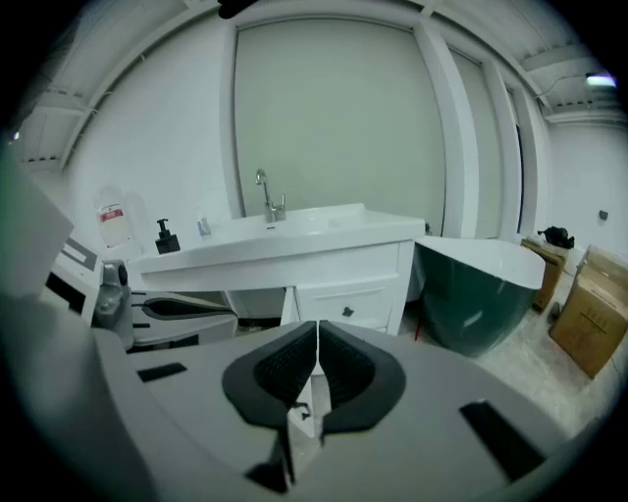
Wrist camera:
Tell me the distance from the camera to the chrome tap at [267, 202].
722 mm

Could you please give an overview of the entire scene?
A grey gripper with black-padded fingers occupies the foreground, facing a white vanity that has a chrome tap and a dark pump bottle on top. To the right stand a bathtub with a dark green exterior and some cardboard boxes. The room has white walls, large pale panels set in white frames behind the vanity, and an exposed white ceiling structure.

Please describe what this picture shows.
The picture shows a wide-angle view of a white room with a sink cabinet, a green and white bathtub and cardboard boxes, seen from behind a grey and black gripper.

Determine whether the point at [373, 249] or the point at [214, 126] is closer to the camera.
the point at [373, 249]

What depth would a depth sensor at the camera report for the point at [346, 238]?
353 mm

The point at [365, 310] and the point at [211, 161]: which one is nearer to the camera?
the point at [365, 310]

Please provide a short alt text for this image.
Fisheye view over a gripper towards a white vanity with a sink and a freestanding bathtub.

